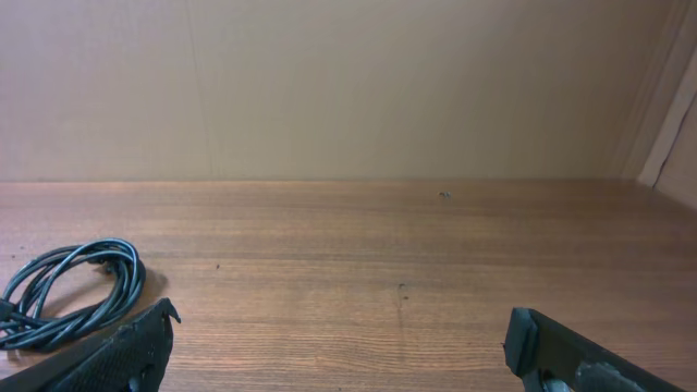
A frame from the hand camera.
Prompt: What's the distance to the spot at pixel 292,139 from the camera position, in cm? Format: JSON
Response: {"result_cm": 60.7}

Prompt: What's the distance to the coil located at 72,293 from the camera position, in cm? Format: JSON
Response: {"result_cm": 37.0}

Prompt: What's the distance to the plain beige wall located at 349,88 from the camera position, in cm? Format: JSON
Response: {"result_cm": 56.9}

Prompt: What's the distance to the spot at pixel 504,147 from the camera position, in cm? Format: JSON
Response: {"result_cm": 61.5}

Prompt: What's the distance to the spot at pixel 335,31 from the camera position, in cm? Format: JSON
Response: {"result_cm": 53.1}

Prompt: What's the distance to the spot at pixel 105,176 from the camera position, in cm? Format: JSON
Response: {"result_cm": 63.3}

